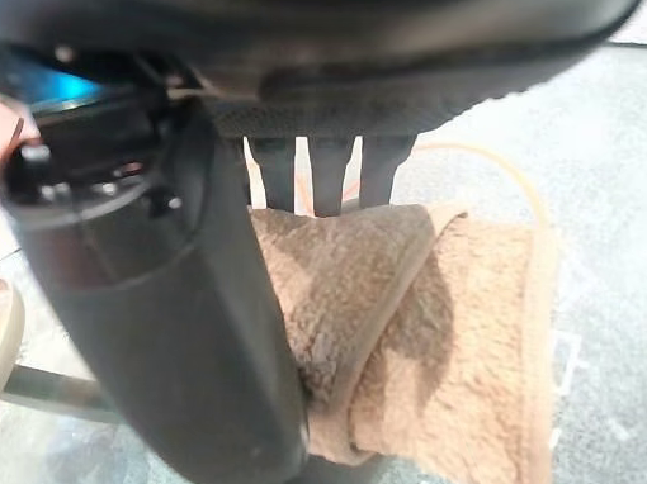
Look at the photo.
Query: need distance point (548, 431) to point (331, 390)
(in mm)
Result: About 46 mm apart.
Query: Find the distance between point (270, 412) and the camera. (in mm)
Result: Roughly 73 mm.
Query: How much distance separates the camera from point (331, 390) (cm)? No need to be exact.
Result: About 9 cm.
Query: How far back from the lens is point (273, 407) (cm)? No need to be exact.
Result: Somewhere near 7 cm.
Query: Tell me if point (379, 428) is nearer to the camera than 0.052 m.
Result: no
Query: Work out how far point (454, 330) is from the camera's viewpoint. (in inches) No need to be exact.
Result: It's roughly 4 in from the lens.
